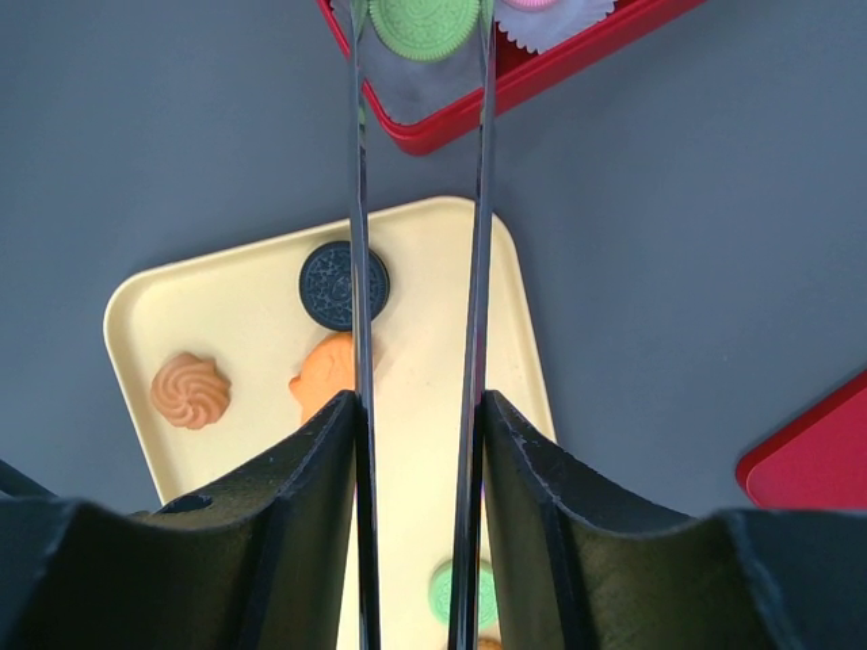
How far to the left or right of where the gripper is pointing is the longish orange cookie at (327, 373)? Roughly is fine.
5 cm to the left
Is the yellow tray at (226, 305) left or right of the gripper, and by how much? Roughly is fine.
11 cm to the left
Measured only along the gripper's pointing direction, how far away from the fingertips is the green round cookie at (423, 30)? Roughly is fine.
~9 cm
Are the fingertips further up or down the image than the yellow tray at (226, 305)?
down
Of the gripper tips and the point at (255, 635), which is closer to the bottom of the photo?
the point at (255, 635)
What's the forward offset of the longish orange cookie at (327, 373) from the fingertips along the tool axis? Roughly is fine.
~8 cm
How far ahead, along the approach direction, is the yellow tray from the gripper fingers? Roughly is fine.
~11 cm
